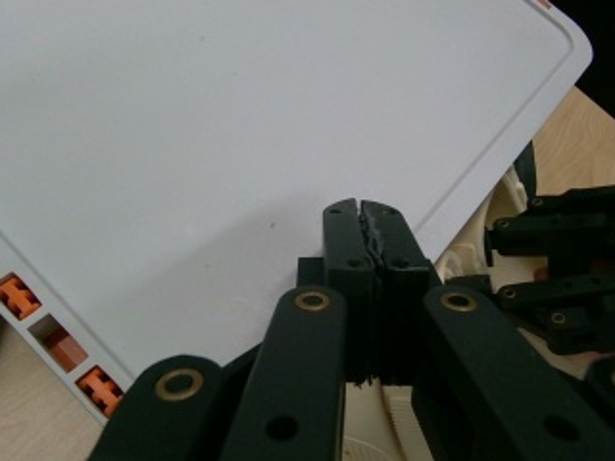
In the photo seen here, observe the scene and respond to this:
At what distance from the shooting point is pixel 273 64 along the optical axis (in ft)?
0.45

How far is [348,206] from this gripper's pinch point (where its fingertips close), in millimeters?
14

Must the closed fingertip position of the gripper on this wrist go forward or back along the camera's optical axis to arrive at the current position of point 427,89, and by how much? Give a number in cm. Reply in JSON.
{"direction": "forward", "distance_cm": 3.8}

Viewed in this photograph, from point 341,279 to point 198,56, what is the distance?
0.303 feet

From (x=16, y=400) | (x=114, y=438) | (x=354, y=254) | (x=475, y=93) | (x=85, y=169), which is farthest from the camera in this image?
(x=16, y=400)

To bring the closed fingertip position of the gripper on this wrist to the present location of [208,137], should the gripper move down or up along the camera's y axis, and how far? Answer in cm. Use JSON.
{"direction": "up", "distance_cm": 2.8}

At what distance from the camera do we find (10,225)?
0.09 m

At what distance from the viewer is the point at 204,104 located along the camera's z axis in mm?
123

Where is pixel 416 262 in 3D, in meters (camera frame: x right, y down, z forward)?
(0.021, 0.006, 0.078)

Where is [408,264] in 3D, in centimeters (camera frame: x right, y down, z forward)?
(1.9, 0.6, 7.8)

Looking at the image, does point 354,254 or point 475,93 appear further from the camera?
point 475,93

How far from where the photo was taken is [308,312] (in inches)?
2.71

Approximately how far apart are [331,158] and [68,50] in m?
0.08

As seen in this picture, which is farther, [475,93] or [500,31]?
[500,31]

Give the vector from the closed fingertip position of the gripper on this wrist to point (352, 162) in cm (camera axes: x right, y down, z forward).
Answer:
(0.1, -2.3, 1.6)

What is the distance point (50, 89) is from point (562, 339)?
0.20 m

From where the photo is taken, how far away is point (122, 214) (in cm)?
10.3

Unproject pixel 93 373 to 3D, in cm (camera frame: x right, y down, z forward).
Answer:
(-4.3, 2.9, 8.4)

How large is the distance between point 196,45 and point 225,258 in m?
0.07

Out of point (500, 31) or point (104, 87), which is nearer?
point (104, 87)

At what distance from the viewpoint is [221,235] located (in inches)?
4.24

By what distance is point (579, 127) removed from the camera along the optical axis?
0.45m

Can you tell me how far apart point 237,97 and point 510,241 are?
155 mm

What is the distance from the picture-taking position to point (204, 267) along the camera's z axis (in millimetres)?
103

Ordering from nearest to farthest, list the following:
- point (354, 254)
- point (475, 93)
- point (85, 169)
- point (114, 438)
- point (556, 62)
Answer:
1. point (114, 438)
2. point (354, 254)
3. point (85, 169)
4. point (475, 93)
5. point (556, 62)

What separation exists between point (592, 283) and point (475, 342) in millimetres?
144

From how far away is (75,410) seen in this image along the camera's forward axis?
22.4 cm
